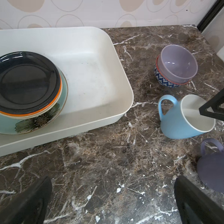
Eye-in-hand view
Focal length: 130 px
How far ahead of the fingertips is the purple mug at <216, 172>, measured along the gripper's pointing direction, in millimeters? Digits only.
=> 126
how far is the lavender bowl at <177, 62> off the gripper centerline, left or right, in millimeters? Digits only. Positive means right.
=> 211
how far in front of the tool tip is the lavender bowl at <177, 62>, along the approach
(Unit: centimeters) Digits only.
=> 36.3
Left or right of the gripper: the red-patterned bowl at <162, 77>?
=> right
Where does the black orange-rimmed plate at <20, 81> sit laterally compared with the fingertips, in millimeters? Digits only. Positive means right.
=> -206
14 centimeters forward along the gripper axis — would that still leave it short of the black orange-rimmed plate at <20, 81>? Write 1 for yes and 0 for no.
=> 1
